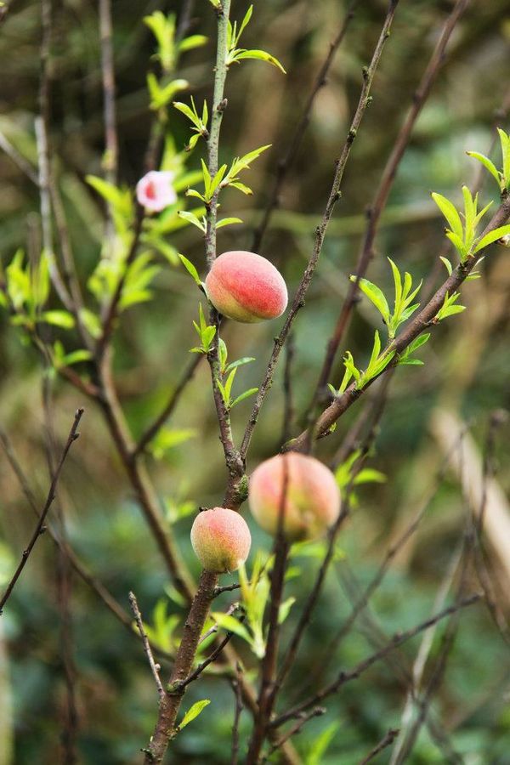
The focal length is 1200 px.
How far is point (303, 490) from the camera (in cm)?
55.3
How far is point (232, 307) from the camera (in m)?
0.639
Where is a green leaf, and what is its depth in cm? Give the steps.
Location: (258, 56)
Edge pixels: (234, 51), (286, 71)
Apparent span = sqrt((286 - 234)**2 + (71 - 51)**2) = 56 px
Physical span ~ 3.1 cm
Distance = focal length * physical span / apparent span = 1200 * 3.1 / 56 = 66.4 cm
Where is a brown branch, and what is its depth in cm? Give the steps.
Location: (372, 660)
Edge pixels: (272, 726), (478, 593)
Apparent span = sqrt((478 - 272)**2 + (726 - 593)**2) = 245 px
Physical span ~ 14.3 cm
Distance = focal length * physical span / apparent span = 1200 * 14.3 / 245 = 70.0 cm
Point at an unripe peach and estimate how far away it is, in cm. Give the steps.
Location: (297, 494)
Edge pixels: (252, 474), (337, 518)
Apparent span = sqrt((337 - 252)**2 + (518 - 474)**2) = 96 px
Physical span ~ 4.4 cm
Distance = focal length * physical span / apparent span = 1200 * 4.4 / 96 = 55.0 cm
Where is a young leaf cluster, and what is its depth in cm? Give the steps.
Location: (254, 606)
Edge pixels: (252, 651), (263, 552)
Apparent span = sqrt((263 - 252)**2 + (651 - 552)**2) = 100 px
Physical span ~ 5.2 cm
Distance = focal length * physical span / apparent span = 1200 * 5.2 / 100 = 62.4 cm
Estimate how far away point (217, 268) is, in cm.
63.9
